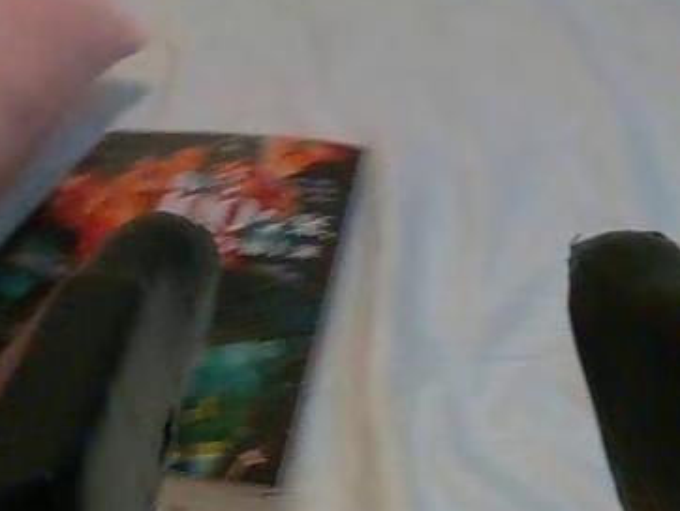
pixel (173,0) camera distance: 58.3 cm
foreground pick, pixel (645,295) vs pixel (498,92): pixel (645,295)
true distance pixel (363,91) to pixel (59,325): 42.4 cm
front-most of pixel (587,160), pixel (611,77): pixel (587,160)
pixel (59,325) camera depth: 7.1 cm
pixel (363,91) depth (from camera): 47.8 cm
